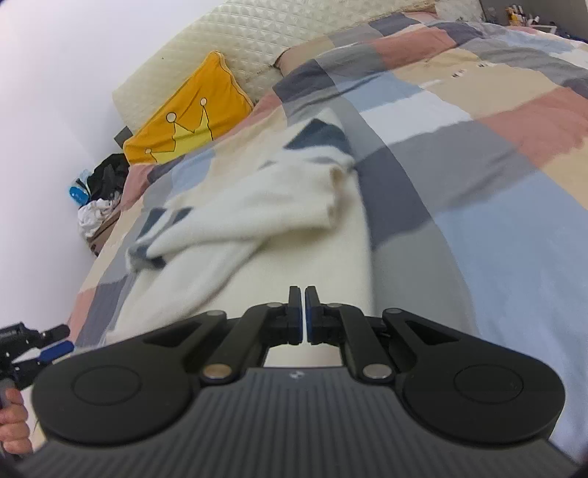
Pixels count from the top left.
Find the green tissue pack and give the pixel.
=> Green tissue pack not found
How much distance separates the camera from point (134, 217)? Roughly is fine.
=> Approximately 82 centimetres
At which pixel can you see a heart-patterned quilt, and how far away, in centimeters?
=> Not in this picture
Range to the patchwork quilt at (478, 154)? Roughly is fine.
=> Approximately 28 centimetres
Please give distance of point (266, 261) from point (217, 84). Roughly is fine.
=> Approximately 91 centimetres
